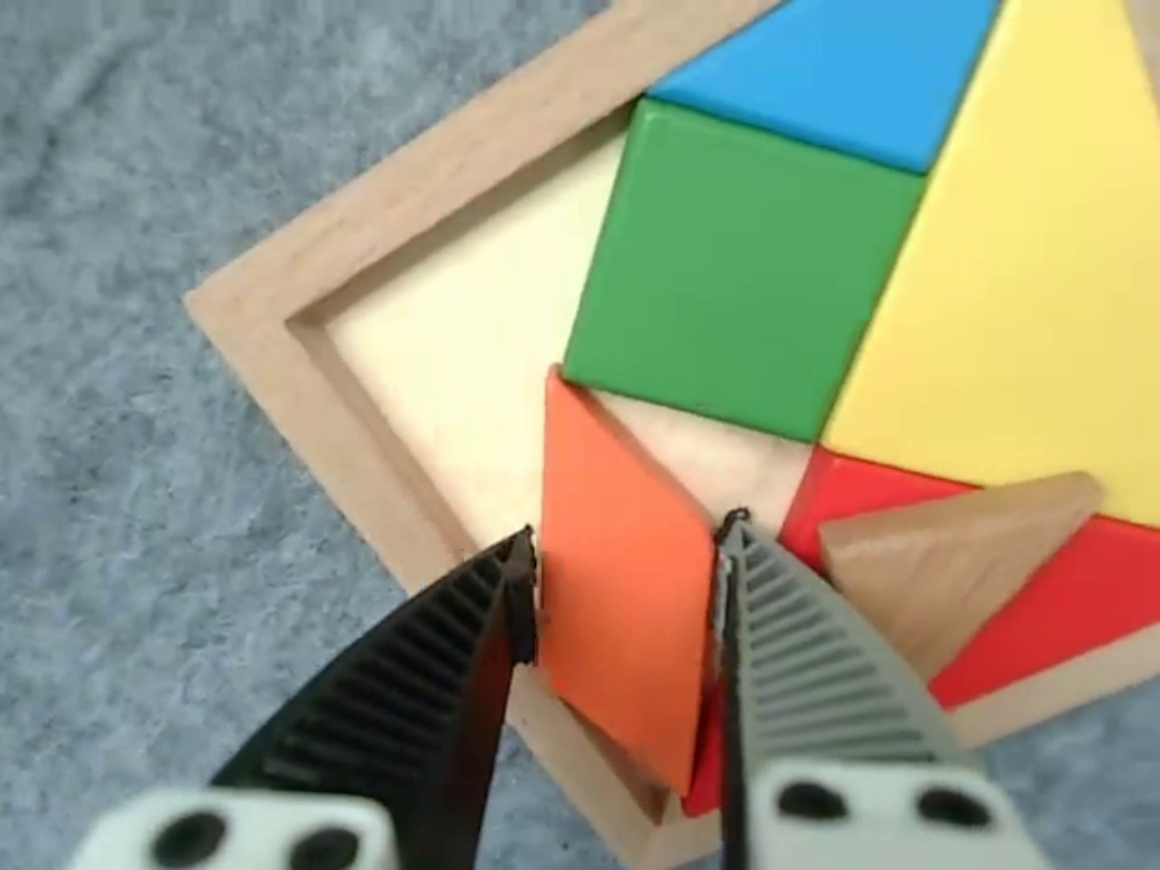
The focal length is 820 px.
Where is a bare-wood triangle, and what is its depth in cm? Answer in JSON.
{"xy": [952, 555], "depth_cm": 10.7}
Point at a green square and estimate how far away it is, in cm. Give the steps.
Location: (753, 270)
Edges: (703, 416), (783, 134)
Span in the image = sqrt((783 - 703)^2 + (416 - 134)^2) = 293 px
Physical span ≈ 3.5 cm
Depth = focal length * physical span / span in the image = 820 * 3.5 / 293 = 9.8 cm
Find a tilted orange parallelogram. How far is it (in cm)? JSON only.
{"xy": [628, 524], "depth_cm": 11.8}
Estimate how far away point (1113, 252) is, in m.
0.098
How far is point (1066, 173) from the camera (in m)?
0.095
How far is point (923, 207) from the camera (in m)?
0.096
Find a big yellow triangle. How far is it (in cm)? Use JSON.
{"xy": [1032, 289], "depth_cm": 10.0}
